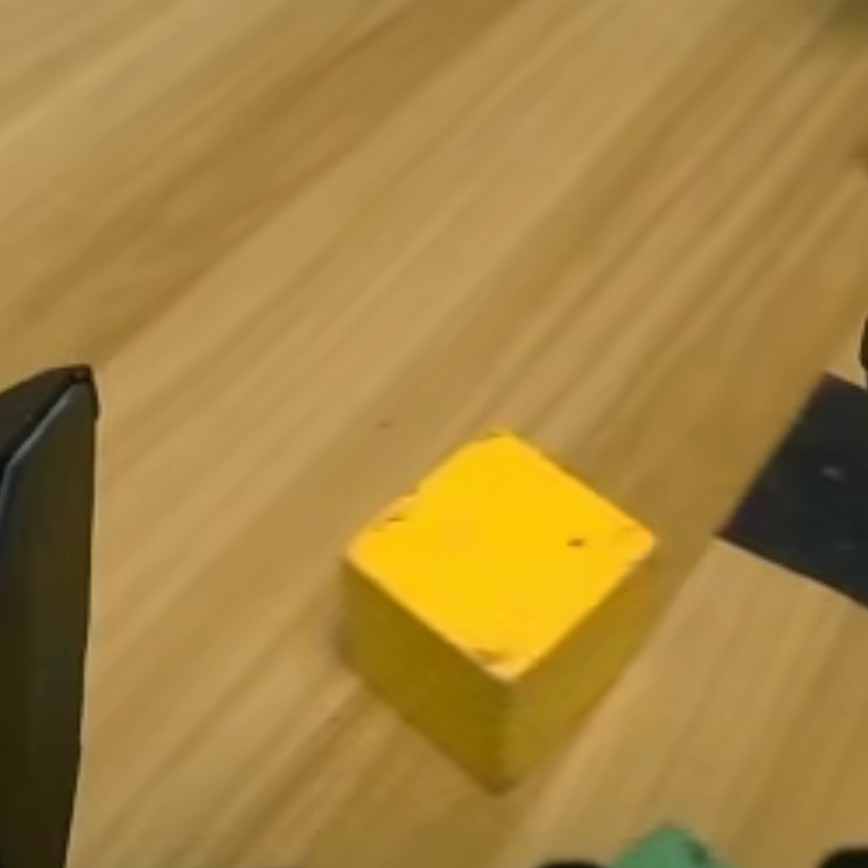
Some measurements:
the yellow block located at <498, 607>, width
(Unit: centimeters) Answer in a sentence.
The estimated width of the yellow block located at <498, 607> is 5.1 cm.

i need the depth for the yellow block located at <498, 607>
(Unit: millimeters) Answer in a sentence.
The z-distance from the camera to the yellow block located at <498, 607> is 224 mm.

